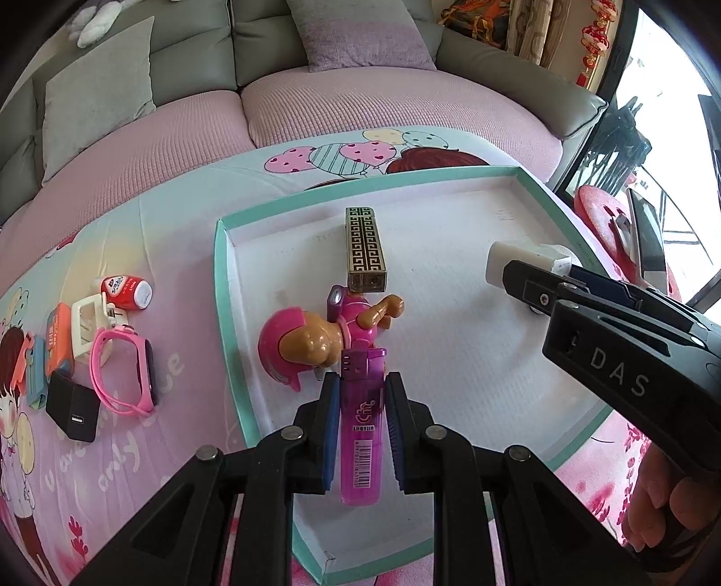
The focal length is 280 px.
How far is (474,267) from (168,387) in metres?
0.231

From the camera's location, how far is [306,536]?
0.109 m

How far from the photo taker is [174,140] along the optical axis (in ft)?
1.029

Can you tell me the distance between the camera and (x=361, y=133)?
30.0cm

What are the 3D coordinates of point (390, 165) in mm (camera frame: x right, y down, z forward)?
(31, -149, 256)

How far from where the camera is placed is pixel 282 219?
193 millimetres

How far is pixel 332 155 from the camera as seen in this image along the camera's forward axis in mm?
262

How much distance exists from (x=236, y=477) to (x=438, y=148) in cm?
35.4

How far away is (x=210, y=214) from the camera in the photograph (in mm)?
213

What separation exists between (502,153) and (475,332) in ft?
1.022

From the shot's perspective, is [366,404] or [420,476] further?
[366,404]

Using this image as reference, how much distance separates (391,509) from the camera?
121 mm

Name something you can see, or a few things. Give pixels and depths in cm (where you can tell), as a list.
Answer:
- small red bottle (126,290): 15.5 cm
- pink watch (125,374): 14.2 cm
- gold patterned box (364,248): 15.8 cm
- purple lighter (361,428): 11.0 cm
- black charger (74,413)

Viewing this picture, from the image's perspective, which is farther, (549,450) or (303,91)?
(303,91)

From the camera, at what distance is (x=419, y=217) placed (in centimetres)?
21.4

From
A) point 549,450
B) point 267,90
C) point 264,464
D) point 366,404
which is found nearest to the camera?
point 264,464

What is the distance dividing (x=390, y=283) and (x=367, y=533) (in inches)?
6.12

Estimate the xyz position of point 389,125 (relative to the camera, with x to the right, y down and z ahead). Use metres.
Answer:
(0.048, -0.298, 0.371)
